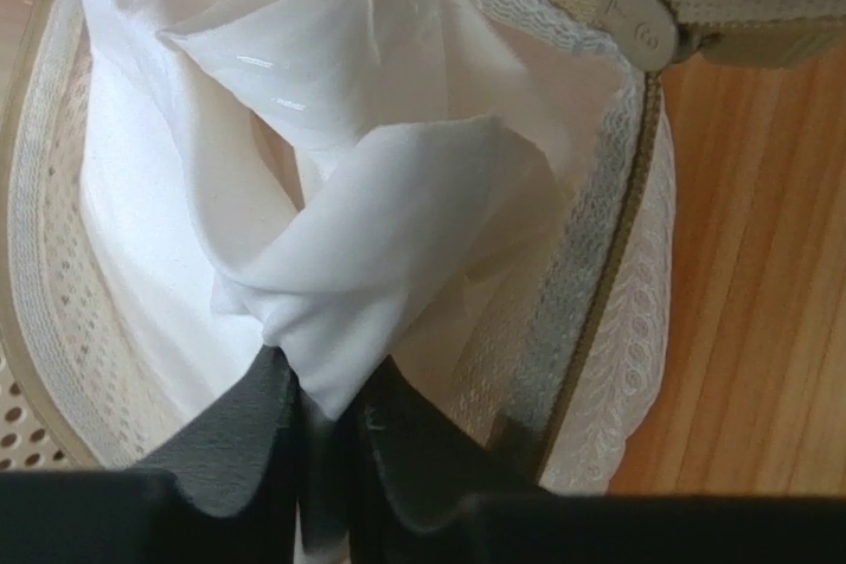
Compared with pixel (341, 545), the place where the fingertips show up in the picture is higher.
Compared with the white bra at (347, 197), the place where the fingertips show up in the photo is lower.
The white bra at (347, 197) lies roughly 6 cm from the fingertips.
